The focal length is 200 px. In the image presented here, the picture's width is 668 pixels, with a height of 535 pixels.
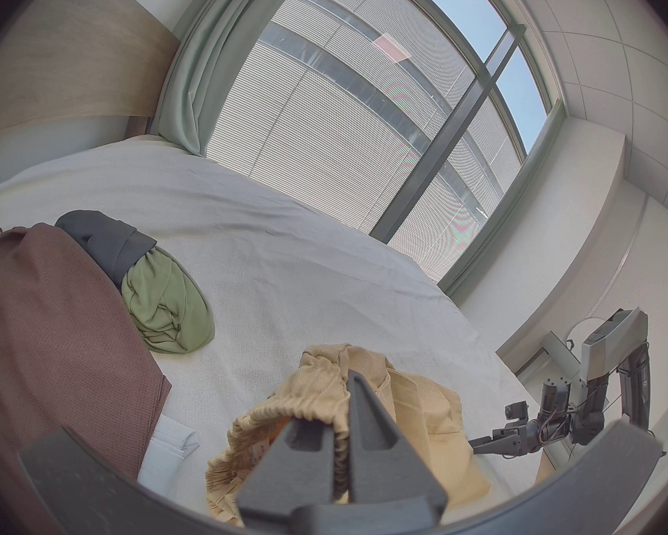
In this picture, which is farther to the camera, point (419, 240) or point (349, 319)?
point (419, 240)

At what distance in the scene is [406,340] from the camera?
1.544 ft

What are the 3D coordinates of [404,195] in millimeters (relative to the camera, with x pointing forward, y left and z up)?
(1402, -521, 536)

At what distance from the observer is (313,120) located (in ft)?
3.221

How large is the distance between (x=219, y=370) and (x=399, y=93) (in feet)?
5.230

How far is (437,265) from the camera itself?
186.2 centimetres

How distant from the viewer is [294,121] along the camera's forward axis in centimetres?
95.3

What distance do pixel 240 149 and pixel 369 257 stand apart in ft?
2.958

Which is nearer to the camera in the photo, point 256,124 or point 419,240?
point 256,124

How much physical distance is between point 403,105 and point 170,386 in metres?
1.635

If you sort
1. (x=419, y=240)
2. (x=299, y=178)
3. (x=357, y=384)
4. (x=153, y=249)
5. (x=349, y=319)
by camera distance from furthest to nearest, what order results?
(x=419, y=240) → (x=299, y=178) → (x=349, y=319) → (x=153, y=249) → (x=357, y=384)

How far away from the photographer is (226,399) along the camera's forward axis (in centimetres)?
17.2

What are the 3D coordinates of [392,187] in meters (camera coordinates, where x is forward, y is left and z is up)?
(1.410, -0.439, 0.599)

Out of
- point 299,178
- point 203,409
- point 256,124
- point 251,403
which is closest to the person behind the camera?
point 203,409

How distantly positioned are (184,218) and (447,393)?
0.631 metres

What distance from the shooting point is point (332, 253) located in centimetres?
68.7

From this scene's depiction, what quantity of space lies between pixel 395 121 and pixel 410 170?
38.3cm

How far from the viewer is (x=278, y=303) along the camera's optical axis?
34.1 centimetres

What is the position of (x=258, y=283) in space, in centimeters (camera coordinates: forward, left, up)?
(35.2, 13.8, -3.0)

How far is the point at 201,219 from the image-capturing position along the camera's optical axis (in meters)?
0.395

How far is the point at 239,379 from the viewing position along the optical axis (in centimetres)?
19.9

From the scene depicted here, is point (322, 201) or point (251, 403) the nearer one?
point (251, 403)

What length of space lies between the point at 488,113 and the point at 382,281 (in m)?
1.771
